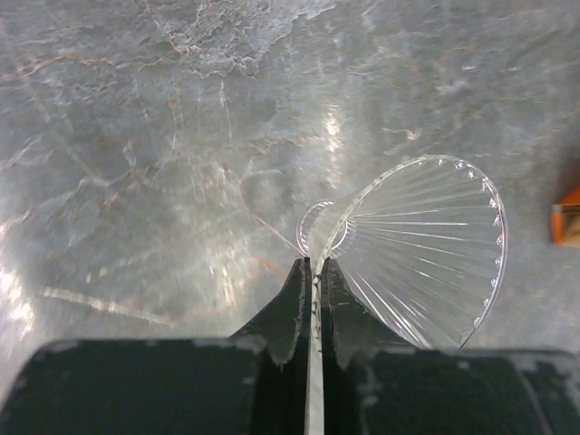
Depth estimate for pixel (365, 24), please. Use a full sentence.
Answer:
In this image, the depth of pixel (365, 24) is roughly 0.240 meters.
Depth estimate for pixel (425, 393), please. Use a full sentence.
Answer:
In this image, the depth of pixel (425, 393) is roughly 0.030 meters.
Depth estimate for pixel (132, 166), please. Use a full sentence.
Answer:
In this image, the depth of pixel (132, 166) is roughly 0.198 meters.
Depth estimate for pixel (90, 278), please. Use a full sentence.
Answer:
In this image, the depth of pixel (90, 278) is roughly 0.202 meters.
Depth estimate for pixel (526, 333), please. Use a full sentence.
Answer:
In this image, the depth of pixel (526, 333) is roughly 0.451 meters.
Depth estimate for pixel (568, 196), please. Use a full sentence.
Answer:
In this image, the depth of pixel (568, 196) is roughly 0.414 meters.
